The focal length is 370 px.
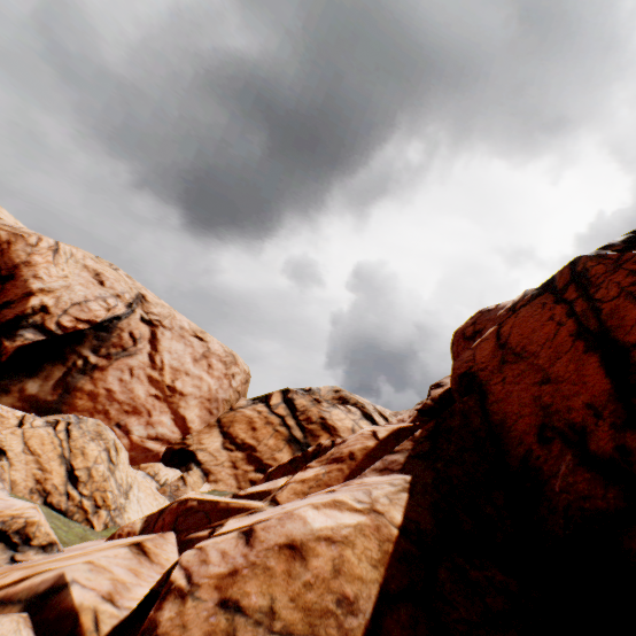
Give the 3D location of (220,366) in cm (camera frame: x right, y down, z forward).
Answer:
(-1048, 527, 3964)

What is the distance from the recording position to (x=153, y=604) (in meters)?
7.36

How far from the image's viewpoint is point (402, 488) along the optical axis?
29.5 ft

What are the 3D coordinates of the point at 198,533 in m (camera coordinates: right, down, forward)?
(-3.81, 6.81, 11.73)

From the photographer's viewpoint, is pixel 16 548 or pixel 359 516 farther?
pixel 16 548

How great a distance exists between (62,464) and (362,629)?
17872 mm

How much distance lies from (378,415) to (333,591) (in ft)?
120

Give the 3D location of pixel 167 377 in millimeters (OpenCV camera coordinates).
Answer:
(-14136, 5543, 34429)

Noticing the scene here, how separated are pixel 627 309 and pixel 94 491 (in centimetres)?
2273

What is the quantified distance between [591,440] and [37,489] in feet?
69.7

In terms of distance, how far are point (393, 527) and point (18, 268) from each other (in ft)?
102

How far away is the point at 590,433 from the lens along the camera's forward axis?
937cm

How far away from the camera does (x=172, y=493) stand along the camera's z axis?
24.8 metres

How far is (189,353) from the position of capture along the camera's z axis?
37304mm

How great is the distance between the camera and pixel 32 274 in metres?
27.1

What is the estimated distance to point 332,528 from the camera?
23.6 feet

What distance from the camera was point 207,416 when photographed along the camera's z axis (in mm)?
35826

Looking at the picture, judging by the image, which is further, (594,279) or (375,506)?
(594,279)

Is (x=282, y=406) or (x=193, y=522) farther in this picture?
(x=282, y=406)

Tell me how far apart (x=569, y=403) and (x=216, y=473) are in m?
27.2

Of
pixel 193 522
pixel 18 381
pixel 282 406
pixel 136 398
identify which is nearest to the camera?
pixel 193 522

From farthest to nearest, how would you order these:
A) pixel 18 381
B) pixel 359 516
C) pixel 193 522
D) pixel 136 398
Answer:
pixel 136 398 → pixel 18 381 → pixel 193 522 → pixel 359 516

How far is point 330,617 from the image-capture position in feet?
19.2
